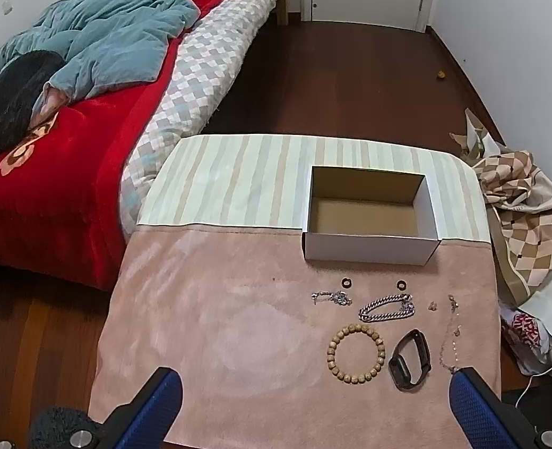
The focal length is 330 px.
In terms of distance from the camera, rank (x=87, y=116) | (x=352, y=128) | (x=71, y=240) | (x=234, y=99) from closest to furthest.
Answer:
(x=71, y=240) → (x=87, y=116) → (x=352, y=128) → (x=234, y=99)

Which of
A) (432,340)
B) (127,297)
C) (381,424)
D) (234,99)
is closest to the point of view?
(381,424)

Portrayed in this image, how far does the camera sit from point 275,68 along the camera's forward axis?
167.0 centimetres

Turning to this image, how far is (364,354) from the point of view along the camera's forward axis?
37.9 centimetres

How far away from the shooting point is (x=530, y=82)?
0.899m

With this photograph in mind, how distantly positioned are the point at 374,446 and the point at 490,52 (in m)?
1.711

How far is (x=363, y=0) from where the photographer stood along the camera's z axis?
6.359ft

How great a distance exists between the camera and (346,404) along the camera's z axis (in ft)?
1.129

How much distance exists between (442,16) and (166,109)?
2090mm

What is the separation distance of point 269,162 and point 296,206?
115mm

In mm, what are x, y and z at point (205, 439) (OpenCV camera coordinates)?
(-95, 257, 329)

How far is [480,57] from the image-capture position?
1306mm

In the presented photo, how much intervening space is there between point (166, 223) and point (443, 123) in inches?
53.61

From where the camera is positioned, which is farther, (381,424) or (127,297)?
(127,297)

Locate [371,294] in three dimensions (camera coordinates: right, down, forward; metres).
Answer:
(0.130, 0.095, 0.425)

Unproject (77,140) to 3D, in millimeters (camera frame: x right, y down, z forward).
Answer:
(-437, -200, 607)

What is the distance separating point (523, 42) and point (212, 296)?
1456mm

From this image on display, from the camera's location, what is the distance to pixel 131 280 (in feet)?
1.535

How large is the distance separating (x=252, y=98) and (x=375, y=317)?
4.397 feet

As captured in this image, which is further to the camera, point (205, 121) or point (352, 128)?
point (352, 128)

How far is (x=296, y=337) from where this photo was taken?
1.314 ft

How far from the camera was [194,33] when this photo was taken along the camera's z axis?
916 mm

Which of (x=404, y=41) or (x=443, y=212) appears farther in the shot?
(x=404, y=41)
